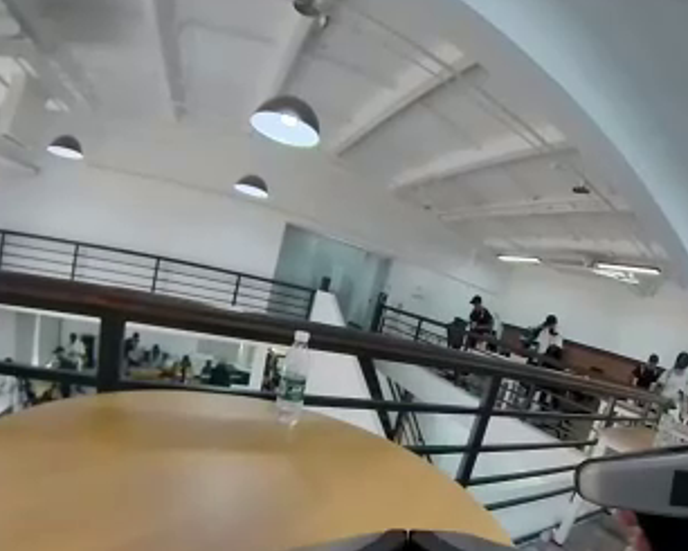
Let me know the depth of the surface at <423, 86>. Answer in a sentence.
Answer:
Looking through the camera, the surface at <423, 86> is about 3.9 metres away.
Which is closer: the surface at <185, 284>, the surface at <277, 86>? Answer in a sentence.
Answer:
Comparing the surface at <185, 284> and the surface at <277, 86>, the smaller distance from the camera belongs to the surface at <277, 86>.
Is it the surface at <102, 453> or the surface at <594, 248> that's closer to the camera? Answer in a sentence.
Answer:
Checking the surface at <102, 453> against the surface at <594, 248>, the one with less depth is the surface at <102, 453>.
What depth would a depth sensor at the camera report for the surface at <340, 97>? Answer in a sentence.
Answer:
The distance between the lens and the surface at <340, 97> is 4.9 metres.
